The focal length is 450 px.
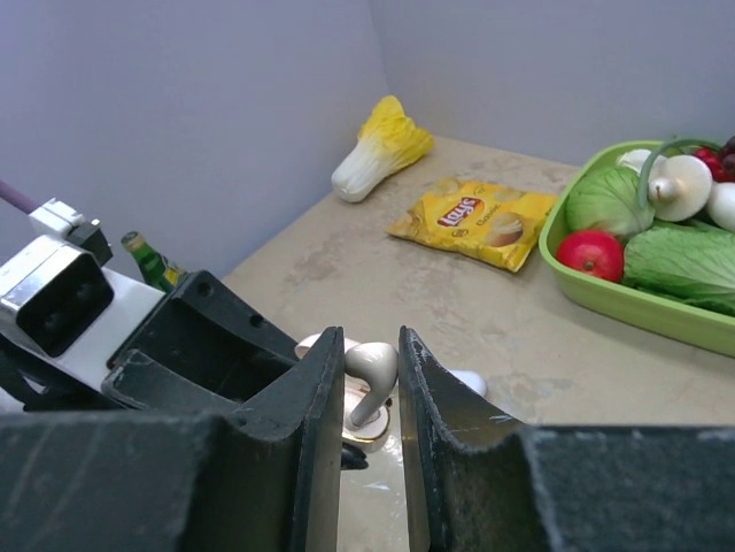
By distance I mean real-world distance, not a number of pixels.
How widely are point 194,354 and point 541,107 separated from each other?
68.8 centimetres

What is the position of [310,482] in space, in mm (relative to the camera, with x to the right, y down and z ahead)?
(-9, 28, 63)

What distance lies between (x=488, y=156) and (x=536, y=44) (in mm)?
209

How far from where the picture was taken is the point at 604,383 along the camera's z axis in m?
0.48

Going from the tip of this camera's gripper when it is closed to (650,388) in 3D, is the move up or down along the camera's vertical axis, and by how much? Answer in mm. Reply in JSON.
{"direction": "down", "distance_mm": 91}

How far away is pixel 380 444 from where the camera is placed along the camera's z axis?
0.679 feet

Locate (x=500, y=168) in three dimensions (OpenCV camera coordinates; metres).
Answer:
(0.219, -0.202, 0.798)

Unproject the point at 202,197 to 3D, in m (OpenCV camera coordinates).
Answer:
(-0.295, -0.145, 0.764)

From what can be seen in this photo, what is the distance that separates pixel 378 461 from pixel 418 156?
58.5 centimetres

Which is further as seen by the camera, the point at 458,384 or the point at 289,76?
the point at 289,76

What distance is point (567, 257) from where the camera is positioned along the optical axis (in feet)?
1.71

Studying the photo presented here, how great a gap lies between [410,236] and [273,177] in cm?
30.2

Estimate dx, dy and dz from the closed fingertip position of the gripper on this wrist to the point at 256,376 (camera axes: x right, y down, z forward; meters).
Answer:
(-0.066, 0.034, 0.103)

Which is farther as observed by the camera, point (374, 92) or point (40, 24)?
point (374, 92)

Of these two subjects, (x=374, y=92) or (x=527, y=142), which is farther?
(x=374, y=92)

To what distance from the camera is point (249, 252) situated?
86.3 cm

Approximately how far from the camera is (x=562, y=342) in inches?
20.85

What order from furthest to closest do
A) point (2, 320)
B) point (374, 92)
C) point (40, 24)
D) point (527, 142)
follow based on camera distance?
point (374, 92), point (527, 142), point (40, 24), point (2, 320)

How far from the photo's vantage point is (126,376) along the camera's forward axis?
7.86 inches

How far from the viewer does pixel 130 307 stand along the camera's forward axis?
230 millimetres

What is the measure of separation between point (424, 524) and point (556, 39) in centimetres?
73.0

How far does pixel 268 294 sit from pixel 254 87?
0.35 m

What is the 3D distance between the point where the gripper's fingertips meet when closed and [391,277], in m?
0.54

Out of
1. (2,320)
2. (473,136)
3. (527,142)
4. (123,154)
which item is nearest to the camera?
(2,320)

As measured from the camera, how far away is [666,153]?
566 mm

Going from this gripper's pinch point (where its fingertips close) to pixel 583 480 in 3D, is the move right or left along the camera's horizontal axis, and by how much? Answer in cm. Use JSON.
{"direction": "right", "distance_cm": 1.6}

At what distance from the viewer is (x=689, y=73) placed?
0.55m
